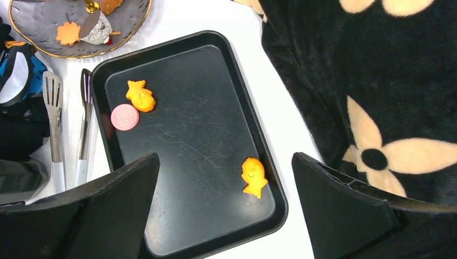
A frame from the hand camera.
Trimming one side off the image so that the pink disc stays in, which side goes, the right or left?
right
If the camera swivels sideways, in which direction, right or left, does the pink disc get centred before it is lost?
left
